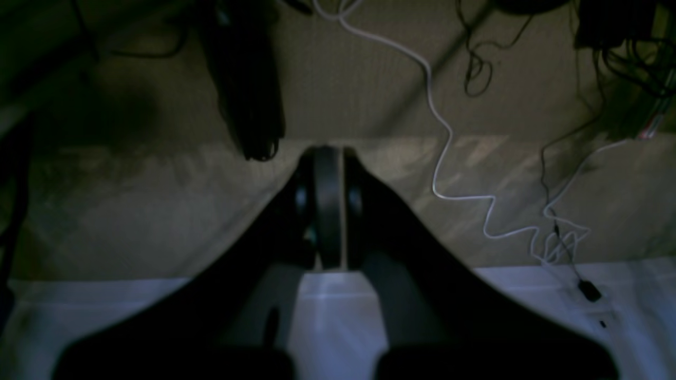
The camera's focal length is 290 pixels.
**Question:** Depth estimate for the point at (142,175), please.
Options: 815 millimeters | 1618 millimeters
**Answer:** 815 millimeters

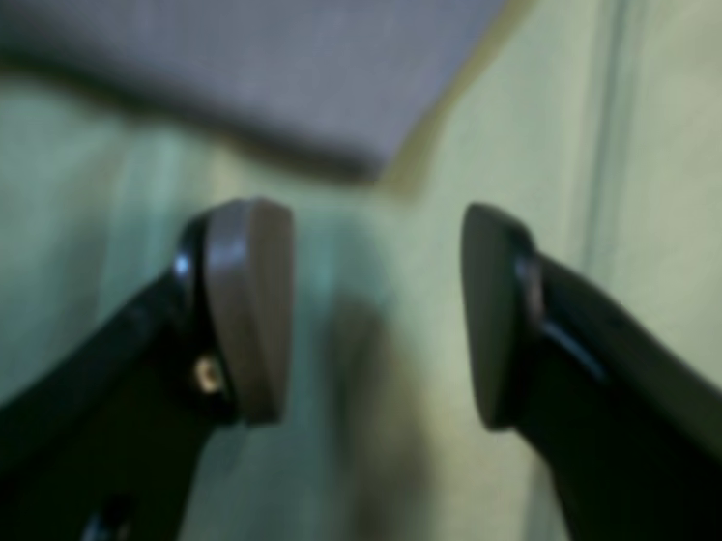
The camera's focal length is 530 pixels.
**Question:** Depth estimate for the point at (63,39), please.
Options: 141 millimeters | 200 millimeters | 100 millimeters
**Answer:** 141 millimeters

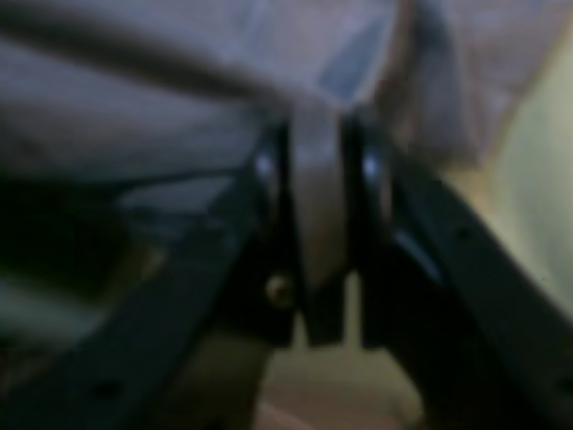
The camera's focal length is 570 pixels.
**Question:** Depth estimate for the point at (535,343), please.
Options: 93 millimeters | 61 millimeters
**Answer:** 61 millimeters

